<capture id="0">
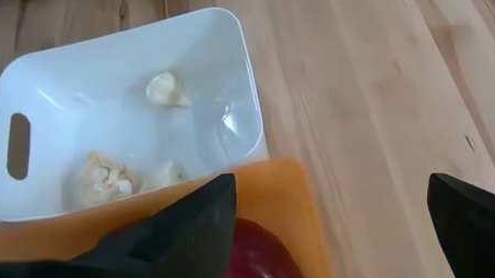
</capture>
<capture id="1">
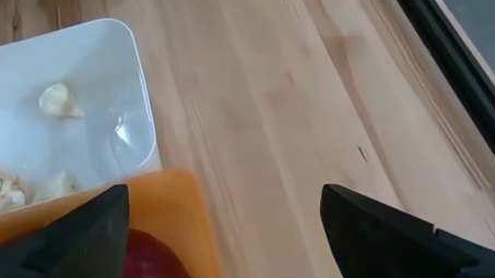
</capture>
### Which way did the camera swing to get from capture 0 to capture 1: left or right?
right

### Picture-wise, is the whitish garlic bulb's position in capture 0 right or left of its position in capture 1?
right

